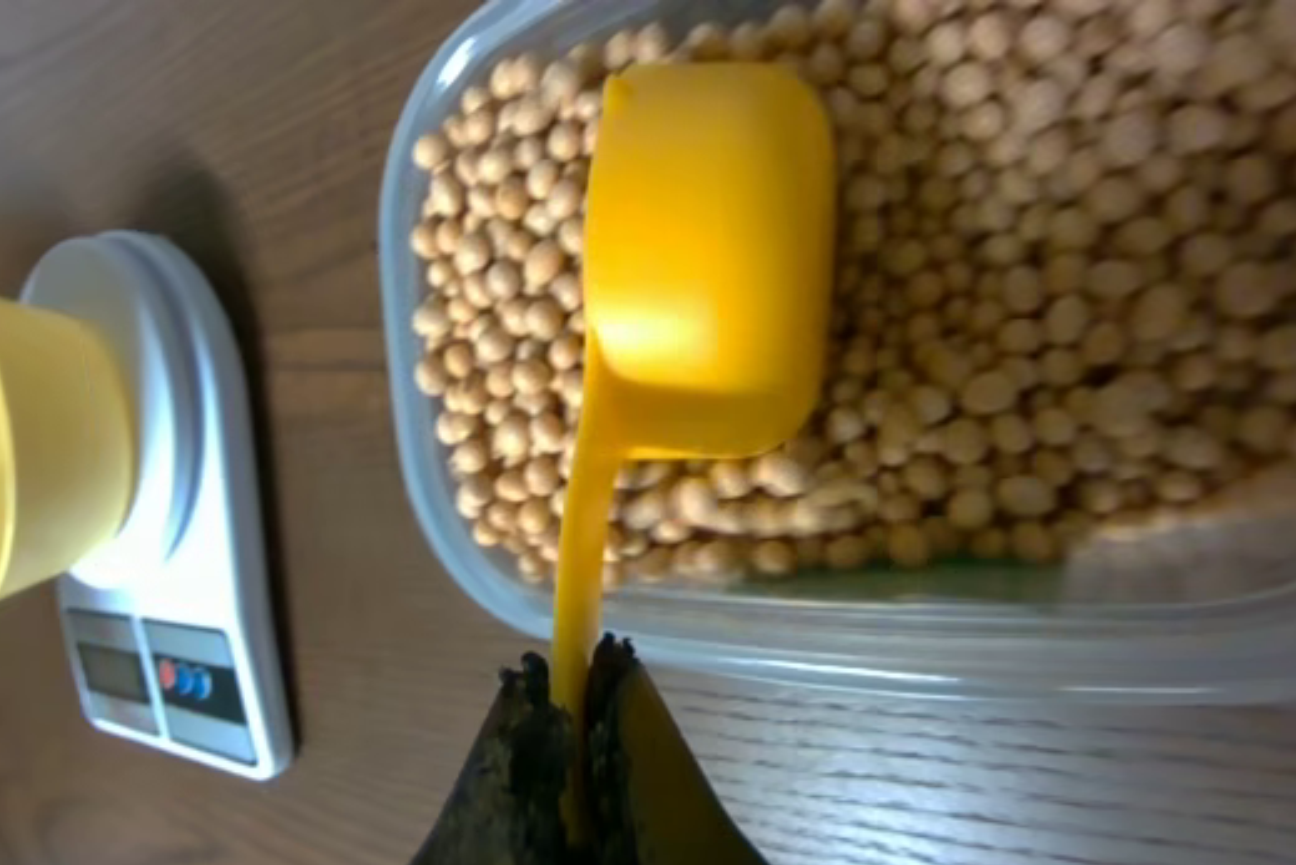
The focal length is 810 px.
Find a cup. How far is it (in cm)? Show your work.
Position in the image: (13, 439)
Edges: (11, 302), (11, 594)
Size in the image = 594 - 302 = 292 px
Real size ≈ 10.0 cm
Distance from the camera = focal length · real size / size in the image = 810 · 10.0 / 292 = 27.7 cm
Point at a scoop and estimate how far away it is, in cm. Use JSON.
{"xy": [711, 195], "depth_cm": 10.9}
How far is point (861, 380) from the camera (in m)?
0.131
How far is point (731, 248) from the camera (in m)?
0.109
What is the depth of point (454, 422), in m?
0.155
